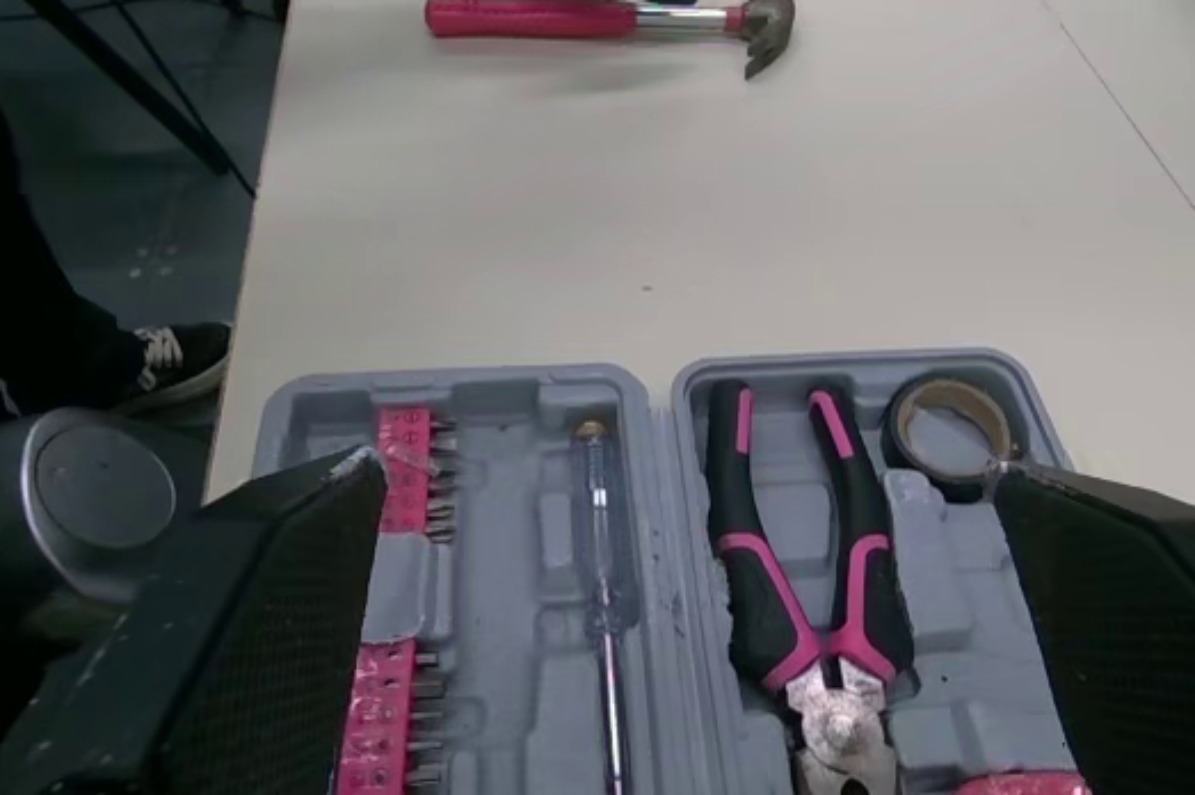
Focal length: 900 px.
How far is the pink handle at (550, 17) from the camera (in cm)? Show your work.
Physical size ≈ 10.0 cm
Edge pixels: (425, 14), (633, 20)
Size in the image = √((633 − 425)² + (20 − 14)²) = 208 px
Distance from the camera = focal length × physical size ÷ size in the image = 900 × 10.0 ÷ 208 = 43.3 cm
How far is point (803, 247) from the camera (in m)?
0.351
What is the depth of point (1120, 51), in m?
0.439
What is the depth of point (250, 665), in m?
0.066
